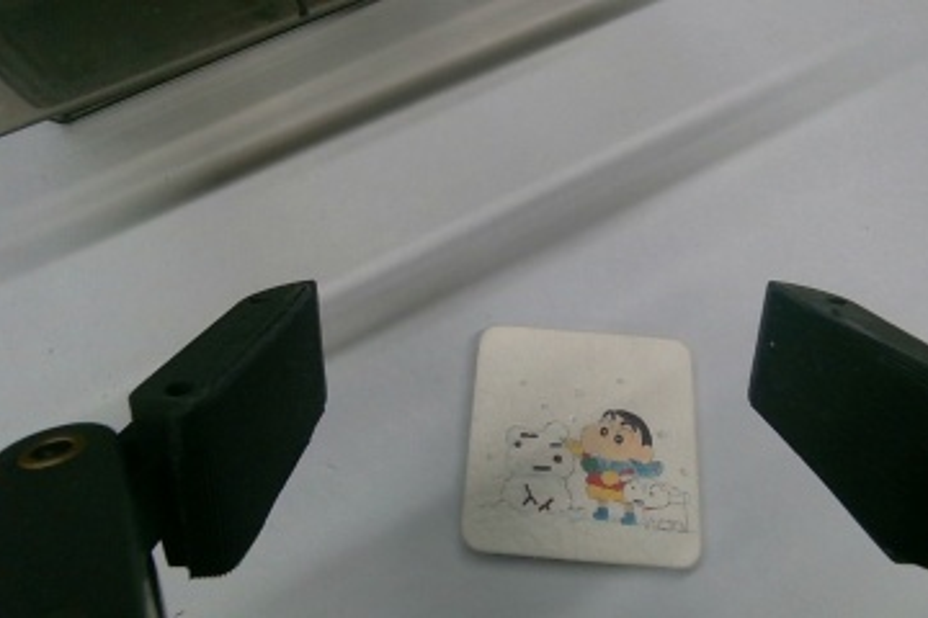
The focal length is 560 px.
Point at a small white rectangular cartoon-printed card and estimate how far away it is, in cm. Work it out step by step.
Location: (581, 477)
Opposite edges: (579, 560), (596, 334)
Apparent size = sqrt((596 - 579)**2 + (560 - 334)**2) = 227 px
Physical size ~ 5.8 cm
Distance = focal length * physical size / apparent size = 560 * 5.8 / 227 = 14.3 cm
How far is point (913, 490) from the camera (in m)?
0.070
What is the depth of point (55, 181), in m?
0.177
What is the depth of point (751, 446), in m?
0.145
